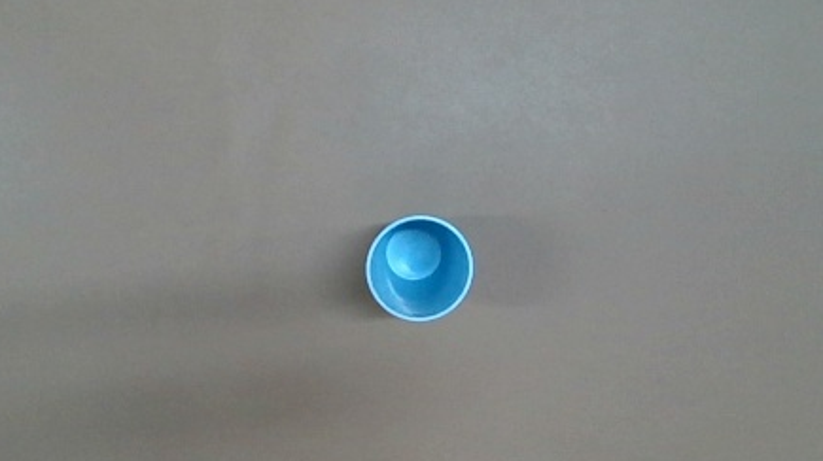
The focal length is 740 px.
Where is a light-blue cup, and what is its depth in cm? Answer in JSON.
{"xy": [420, 261], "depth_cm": 63.3}
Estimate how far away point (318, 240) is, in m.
0.643
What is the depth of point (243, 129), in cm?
63.1
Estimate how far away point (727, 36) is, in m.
0.610
